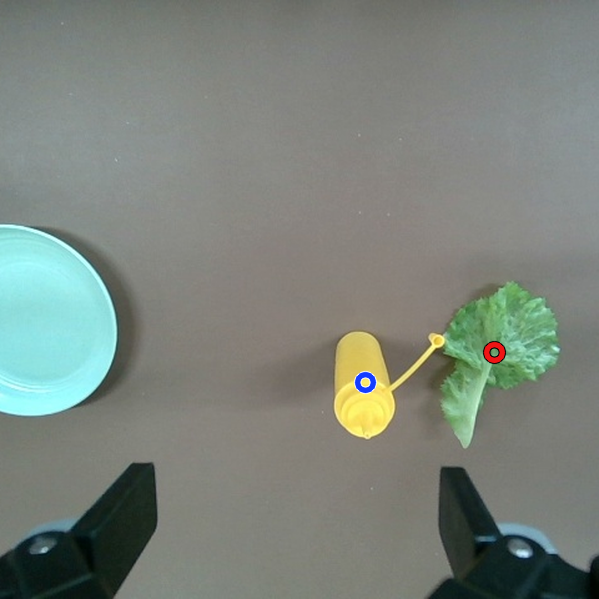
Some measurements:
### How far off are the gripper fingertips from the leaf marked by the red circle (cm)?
about 37.1 cm

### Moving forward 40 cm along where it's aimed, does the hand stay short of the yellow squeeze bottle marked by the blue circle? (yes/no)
no

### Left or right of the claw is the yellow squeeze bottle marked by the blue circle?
right

